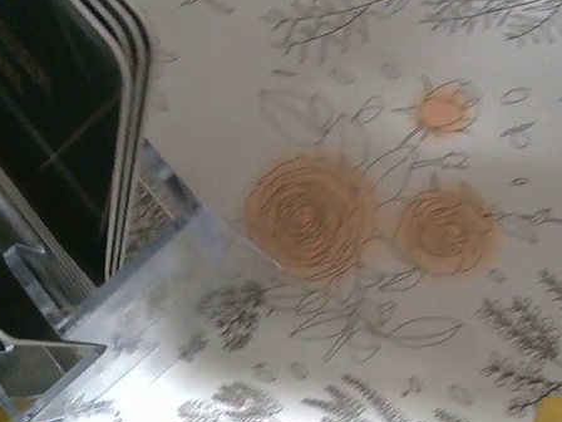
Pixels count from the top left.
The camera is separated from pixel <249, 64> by 16 centimetres.
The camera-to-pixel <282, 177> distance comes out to 16 centimetres.
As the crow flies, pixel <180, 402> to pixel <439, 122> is 12 centimetres.
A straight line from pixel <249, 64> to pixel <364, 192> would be 6 centimetres long.
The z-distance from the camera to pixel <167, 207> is 15 centimetres.
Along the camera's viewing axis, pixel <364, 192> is 15 centimetres out.
